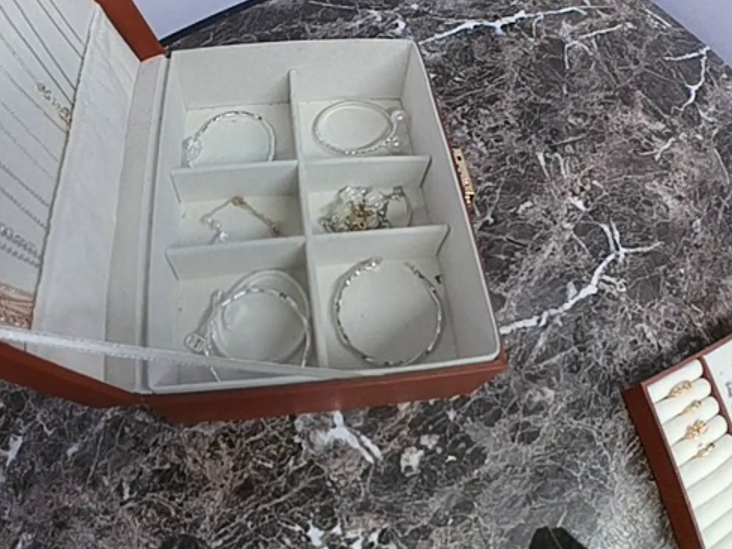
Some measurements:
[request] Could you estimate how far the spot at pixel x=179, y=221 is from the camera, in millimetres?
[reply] 311
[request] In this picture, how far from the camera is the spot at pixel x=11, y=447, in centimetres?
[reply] 24.2
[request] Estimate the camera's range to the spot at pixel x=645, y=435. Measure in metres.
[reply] 0.281
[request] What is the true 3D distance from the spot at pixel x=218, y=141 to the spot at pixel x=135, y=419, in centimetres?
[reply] 19.3
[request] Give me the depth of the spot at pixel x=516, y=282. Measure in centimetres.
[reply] 32.6
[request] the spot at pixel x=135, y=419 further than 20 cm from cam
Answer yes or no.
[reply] yes
